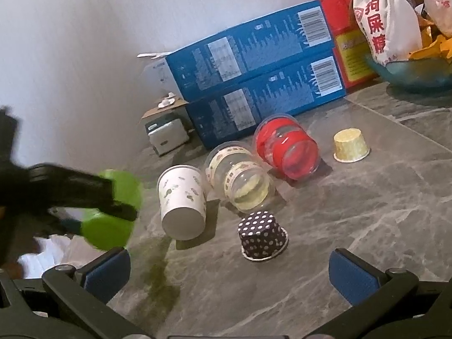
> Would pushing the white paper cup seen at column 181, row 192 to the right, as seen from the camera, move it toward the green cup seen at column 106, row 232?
no
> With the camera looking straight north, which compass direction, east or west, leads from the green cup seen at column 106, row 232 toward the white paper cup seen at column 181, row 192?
east
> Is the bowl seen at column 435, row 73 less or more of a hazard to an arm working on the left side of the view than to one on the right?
less
